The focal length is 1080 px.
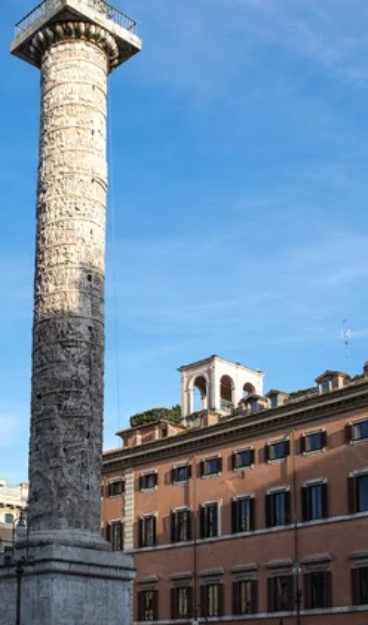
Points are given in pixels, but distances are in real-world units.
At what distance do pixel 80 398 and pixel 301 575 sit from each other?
52.3ft

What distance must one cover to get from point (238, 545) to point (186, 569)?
10.3ft

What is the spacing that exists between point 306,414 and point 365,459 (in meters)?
3.39

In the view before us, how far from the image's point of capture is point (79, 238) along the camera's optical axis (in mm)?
28989

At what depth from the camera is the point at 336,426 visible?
4034 cm

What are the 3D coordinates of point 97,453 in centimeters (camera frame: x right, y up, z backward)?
(-224, -363, -2784)

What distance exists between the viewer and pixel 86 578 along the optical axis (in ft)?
86.9

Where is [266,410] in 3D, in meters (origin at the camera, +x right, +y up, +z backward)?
(3.27, -3.89, -42.95)

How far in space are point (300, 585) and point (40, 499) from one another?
15.9m

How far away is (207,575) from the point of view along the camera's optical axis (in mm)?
43589

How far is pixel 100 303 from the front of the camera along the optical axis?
2903 centimetres

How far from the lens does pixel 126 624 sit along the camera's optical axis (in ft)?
90.0

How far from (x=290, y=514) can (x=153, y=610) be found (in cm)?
842

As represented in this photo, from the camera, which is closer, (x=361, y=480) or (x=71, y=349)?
(x=71, y=349)

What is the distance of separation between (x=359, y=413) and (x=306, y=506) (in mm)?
4133

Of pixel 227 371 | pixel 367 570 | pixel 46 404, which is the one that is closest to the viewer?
pixel 46 404

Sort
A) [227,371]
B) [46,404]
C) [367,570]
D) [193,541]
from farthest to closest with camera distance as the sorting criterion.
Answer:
[227,371] → [193,541] → [367,570] → [46,404]

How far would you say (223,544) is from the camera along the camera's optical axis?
142 ft

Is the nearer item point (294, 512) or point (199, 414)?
point (294, 512)

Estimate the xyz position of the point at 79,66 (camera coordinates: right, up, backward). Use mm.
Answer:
(-2945, 6933, -30493)

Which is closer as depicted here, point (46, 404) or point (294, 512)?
point (46, 404)

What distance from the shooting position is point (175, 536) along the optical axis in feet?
150

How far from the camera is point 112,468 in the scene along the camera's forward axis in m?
49.9
